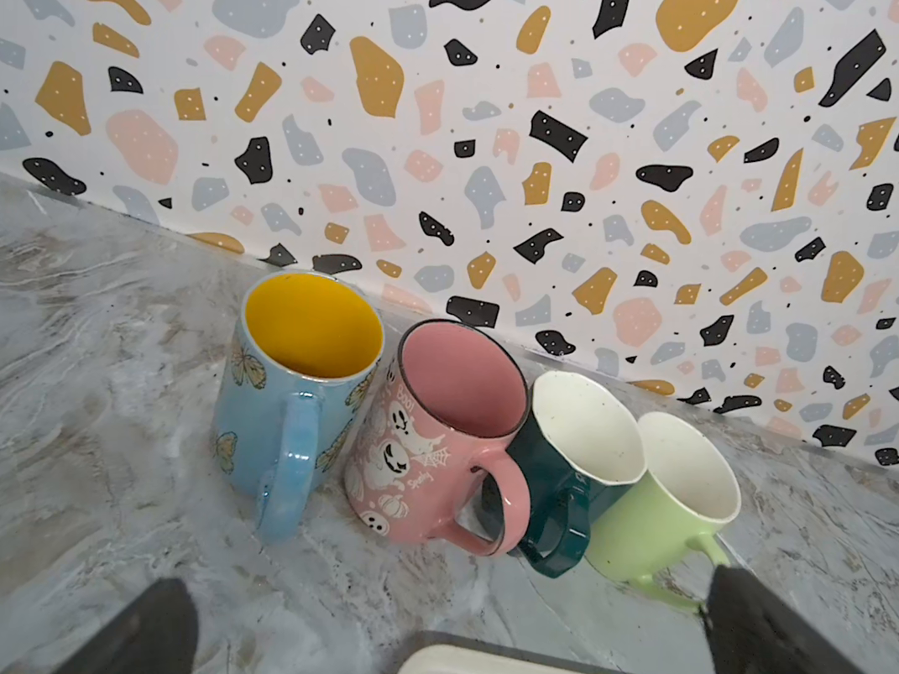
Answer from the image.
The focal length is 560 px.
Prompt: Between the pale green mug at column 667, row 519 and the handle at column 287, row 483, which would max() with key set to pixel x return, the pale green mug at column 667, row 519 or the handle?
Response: the pale green mug

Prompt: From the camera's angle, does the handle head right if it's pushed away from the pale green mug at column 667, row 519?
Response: no

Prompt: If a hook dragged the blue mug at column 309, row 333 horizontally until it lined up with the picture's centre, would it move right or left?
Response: right

